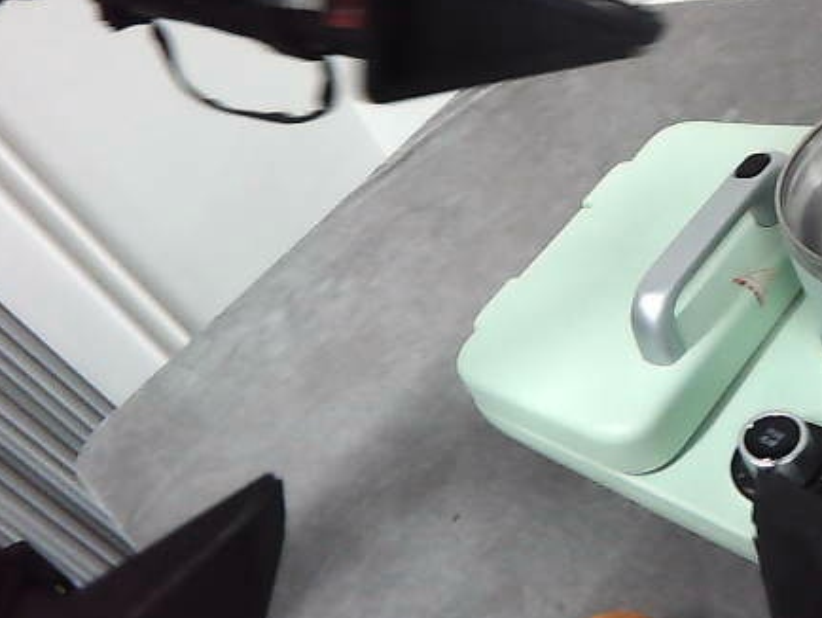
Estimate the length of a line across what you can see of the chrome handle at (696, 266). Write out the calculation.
Real size ≈ 13.2 cm
Edges: (640, 348), (777, 152)
Size in pixels = √((777 - 640)² + (348 - 152)²) = 239 px
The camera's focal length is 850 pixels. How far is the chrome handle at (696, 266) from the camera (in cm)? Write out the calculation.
Depth = focal length × real size / size in pixels = 850 × 13.2 / 239 = 46.9 cm
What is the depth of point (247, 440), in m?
0.736
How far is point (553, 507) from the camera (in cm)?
52.9
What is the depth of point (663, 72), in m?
0.863
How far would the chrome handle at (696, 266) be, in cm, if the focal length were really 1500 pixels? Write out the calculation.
Depth = focal length × real size / size in pixels = 1500 × 13.2 / 239 = 82.8 cm
